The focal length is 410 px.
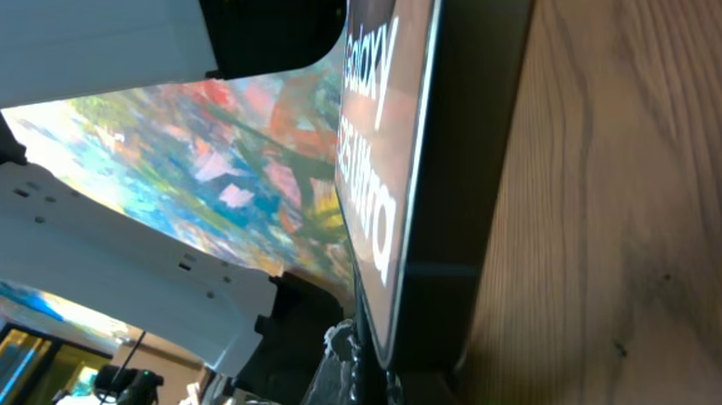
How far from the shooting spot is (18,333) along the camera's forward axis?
3728 mm

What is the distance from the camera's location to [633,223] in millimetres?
243

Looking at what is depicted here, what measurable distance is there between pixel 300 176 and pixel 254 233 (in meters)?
0.385

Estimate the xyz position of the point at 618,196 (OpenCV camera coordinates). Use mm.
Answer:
(168, -4, 263)

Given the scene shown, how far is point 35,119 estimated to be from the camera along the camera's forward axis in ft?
3.761

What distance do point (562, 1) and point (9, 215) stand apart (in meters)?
0.529

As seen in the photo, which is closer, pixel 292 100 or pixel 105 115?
pixel 292 100

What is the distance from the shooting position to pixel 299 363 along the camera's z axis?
27.8 centimetres

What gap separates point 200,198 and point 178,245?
105.1 cm

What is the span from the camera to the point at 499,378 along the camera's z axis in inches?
11.55

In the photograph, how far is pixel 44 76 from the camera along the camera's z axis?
0.630ft

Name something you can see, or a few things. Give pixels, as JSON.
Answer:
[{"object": "phone", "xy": [448, 166]}]

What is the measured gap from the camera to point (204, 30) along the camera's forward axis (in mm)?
182

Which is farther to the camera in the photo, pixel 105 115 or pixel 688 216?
pixel 105 115

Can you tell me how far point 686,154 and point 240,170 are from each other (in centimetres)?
102.5

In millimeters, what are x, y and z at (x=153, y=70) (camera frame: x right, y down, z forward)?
(-98, -62, 191)

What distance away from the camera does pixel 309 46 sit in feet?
0.610

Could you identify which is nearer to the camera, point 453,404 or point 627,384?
point 453,404
